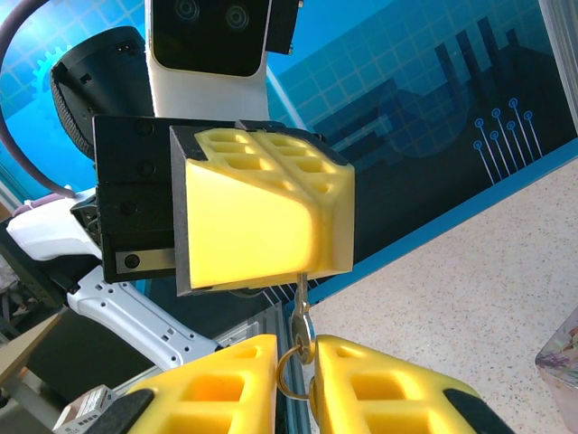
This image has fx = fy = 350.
Prompt: Please give distance of the pink illustrated tin at 562,351 from the spot at pixel 153,175. Give it in millimetres. No need to be exact. Format: JSON
Response: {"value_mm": 352}

Prompt: Between the spot at pixel 556,341 and the spot at pixel 250,170, how far is it? Give it in millimetres. No need to be exact. Format: JSON
Response: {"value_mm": 348}

Prompt: how far apart the spot at pixel 88,66 and the spot at pixel 227,279
Give it in millimetres. No need to be exact. Format: JSON
Response: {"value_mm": 162}

Prompt: Of the pink illustrated tin at 562,351 and the spot at pixel 227,279, which lies nearer to the camera? Format: JSON
Response: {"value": "spot at pixel 227,279"}

Prompt: How far into the scene is the spot at pixel 250,170, counting from the camera? Give it in millimetres. No need to be exact. Format: JSON
Response: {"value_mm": 89}

Prompt: Of the spot at pixel 153,175 and the spot at pixel 23,126, which is a longer way from the camera? Format: JSON
Response: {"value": "spot at pixel 23,126"}

Prompt: Quick one: depth of the spot at pixel 474,34? Give it in millimetres. No need to be exact. Format: JSON
Response: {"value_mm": 646}

Prompt: The spot at pixel 88,66 further away than the spot at pixel 556,341? Format: JSON
Response: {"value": false}

